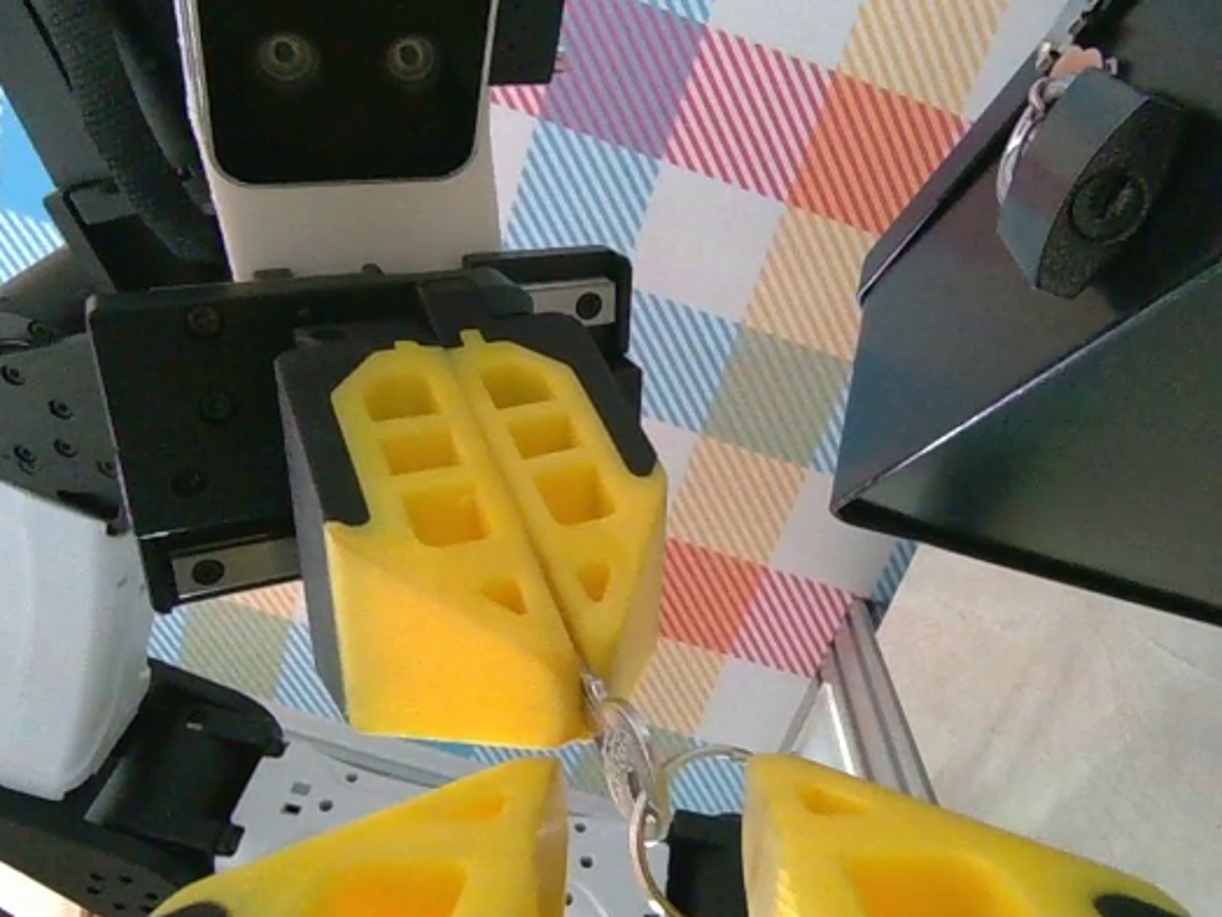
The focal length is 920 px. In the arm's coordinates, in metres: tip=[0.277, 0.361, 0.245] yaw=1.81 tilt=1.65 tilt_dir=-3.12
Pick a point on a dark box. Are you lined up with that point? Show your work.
Dark box: pixel (1209, 409)
Going straight down, the gripper lands: right of the picture
Gap right in the picture ~ 0.059 m, after correcting for the viewing angle (in raw pixels, the point is left of the landing spot)
Gap up in the picture ~ 0.075 m
Picture right, in the arm's axes = (cos(yaw), sin(yaw)) = (cos(1.81), sin(1.81)) = (-0.237, 0.972)
Picture up, in the arm's axes = (-sin(yaw), cos(yaw)) = (-0.972, -0.237)
Move = gap right * picture right + gap up * picture up = 0.059 * (-0.237, 0.972) + 0.075 * (-0.972, -0.237) = (-0.087, 0.040) m
New position = tip + move = (0.277, 0.361) + (-0.087, 0.040) = (0.190, 0.401) m
Length of the move = sqrt((-0.087)**2 + 0.040**2) = 0.096 m
Lined up (within 0.02 m)? 0.096 >= 0.02, so no
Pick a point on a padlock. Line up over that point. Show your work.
Padlock: pixel (1090, 178)
Going straight down, the gripper lands: right of the picture
Gap right in the picture ~ 0.084 m, after correcting for the viewing angle (in raw pixels, the point is left of the landing spot)
Gap up in the picture ~ 0.065 m
Picture right, in the arm's axes = (cos(yaw), sin(yaw)) = (cos(1.81), sin(1.81)) = (-0.237, 0.972)
Picture up, in the arm's axes = (-sin(yaw), cos(yaw)) = (-0.972, -0.237)
Move = gap right * picture right + gap up * picture up = 0.084 * (-0.237, 0.972) + 0.065 * (-0.972, -0.237) = (-0.083, 0.066) m
New position = tip + move = (0.277, 0.361) + (-0.083, 0.066) = (0.194, 0.427) m
Length of the move = sqrt((-0.083)**2 + 0.066**2) = 0.106 m
Lined up before the move (within 0.02 m)? 0.106 >= 0.02, so no
